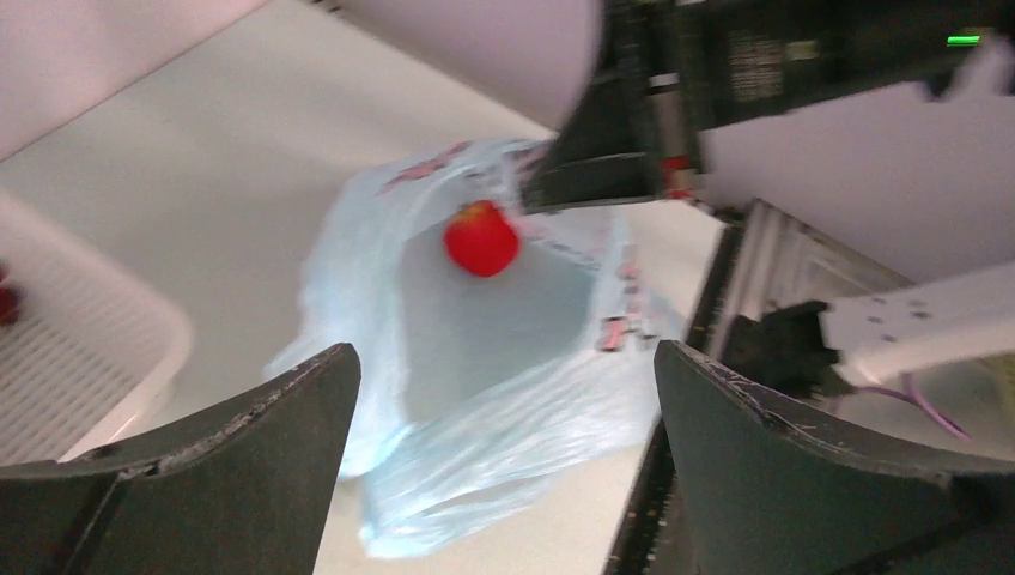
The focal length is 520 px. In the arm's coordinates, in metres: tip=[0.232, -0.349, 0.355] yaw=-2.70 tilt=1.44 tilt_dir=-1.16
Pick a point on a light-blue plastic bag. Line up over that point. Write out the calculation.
Light-blue plastic bag: pixel (467, 431)
Where the gripper would land: (458, 459)
Gap right in the picture ≈ 0.004 m
Gap up in the picture ≈ 0.013 m
Picture right, in the arm's axes = (cos(yaw), sin(yaw)) = (cos(-2.70), sin(-2.70)) = (-0.904, -0.427)
Picture up, in the arm's axes = (-sin(yaw), cos(yaw)) = (0.427, -0.904)
Move = gap right · picture right + gap up · picture up = 0.004 · (-0.904, -0.427) + 0.013 · (0.427, -0.904) = (0.002, -0.013) m
New position = tip + move = (0.232, -0.349) + (0.002, -0.013) = (0.234, -0.362) m
Distance to move = √(0.002² + (-0.013)²) = 0.013 m
Lined up before the move (within 0.02 m)? 0.013 < 0.02, so yes
